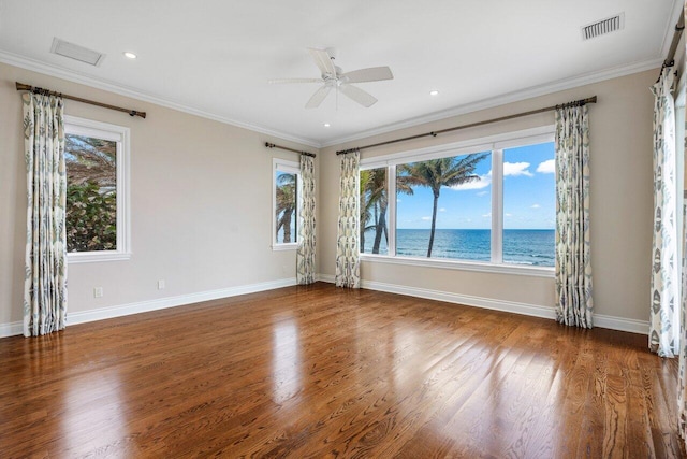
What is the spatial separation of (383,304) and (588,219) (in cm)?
281

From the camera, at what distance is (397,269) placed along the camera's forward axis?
555 centimetres

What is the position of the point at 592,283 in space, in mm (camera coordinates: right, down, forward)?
(2912, 629, 3662)

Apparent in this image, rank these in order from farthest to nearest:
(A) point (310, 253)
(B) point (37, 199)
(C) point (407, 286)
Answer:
(A) point (310, 253), (C) point (407, 286), (B) point (37, 199)

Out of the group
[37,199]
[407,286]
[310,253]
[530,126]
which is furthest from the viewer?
[310,253]

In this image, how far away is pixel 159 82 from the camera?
3.88 metres

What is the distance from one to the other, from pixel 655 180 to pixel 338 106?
376 cm

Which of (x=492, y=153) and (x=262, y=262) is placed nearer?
(x=492, y=153)

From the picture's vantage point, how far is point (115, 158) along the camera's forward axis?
13.5 feet

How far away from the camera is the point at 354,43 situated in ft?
9.95

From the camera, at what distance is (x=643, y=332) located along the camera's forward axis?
3.38 m

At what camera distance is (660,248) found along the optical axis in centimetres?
290

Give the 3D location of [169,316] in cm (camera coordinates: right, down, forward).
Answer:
(-228, 114, 408)

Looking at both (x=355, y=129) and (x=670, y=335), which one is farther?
(x=355, y=129)

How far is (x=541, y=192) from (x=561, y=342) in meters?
1.99

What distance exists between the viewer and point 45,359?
9.05 feet

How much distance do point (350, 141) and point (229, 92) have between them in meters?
2.65

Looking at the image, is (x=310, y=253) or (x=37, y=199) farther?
(x=310, y=253)

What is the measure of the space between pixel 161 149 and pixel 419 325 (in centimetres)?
423

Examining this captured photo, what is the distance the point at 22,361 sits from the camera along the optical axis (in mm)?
2707

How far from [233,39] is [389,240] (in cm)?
391

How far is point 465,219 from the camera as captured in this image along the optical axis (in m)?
5.12

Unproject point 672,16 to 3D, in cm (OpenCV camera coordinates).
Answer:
(276, -178, 262)
